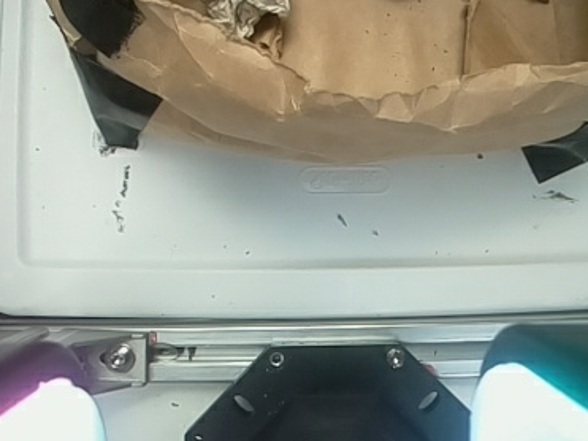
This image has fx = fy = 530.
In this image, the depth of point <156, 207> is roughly 27.5 cm.
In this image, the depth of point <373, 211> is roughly 27.8 cm.
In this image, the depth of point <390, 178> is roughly 27.8 cm.
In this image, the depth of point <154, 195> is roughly 27.5 cm.
